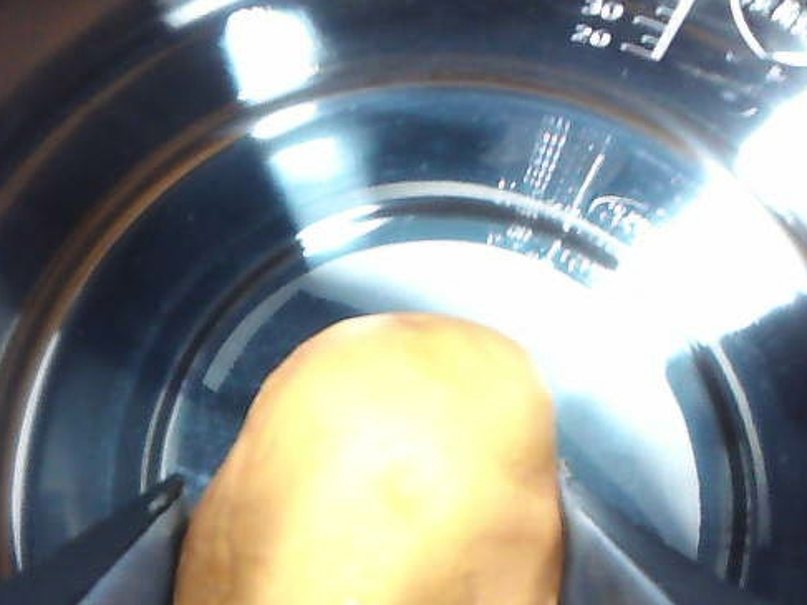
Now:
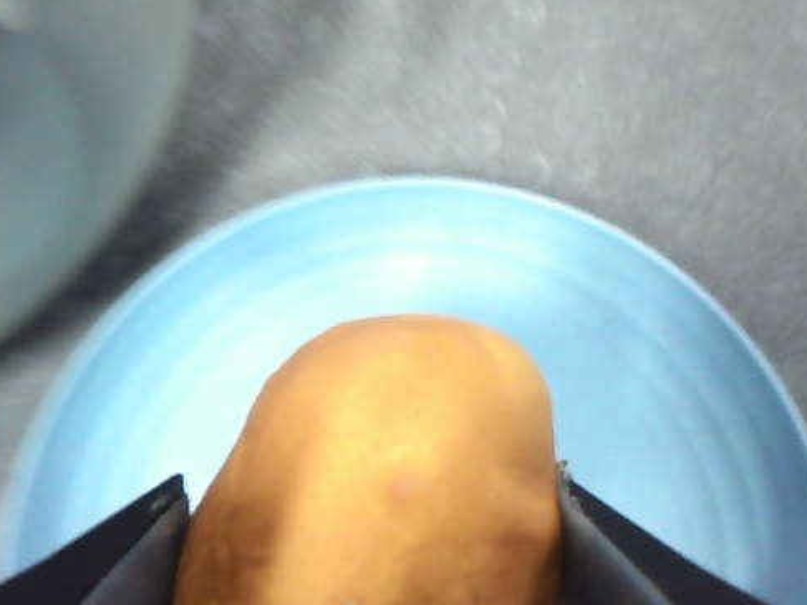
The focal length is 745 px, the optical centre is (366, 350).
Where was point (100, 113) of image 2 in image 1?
out of view
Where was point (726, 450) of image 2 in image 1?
out of view
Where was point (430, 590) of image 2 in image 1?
moved
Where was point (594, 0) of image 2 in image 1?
out of view
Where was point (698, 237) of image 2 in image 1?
out of view
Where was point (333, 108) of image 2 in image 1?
out of view
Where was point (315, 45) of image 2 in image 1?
out of view
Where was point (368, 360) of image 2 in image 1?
moved
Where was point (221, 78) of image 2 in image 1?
out of view
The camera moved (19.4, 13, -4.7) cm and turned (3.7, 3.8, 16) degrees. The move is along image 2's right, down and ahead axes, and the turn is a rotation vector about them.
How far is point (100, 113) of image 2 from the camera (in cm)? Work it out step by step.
Match in image 1: out of view, so can't triangulate
Estimated depth ≈ 18.7 cm
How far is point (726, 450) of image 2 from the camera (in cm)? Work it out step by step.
Match in image 1: out of view, so can't triangulate
Estimated depth ≈ 20.0 cm
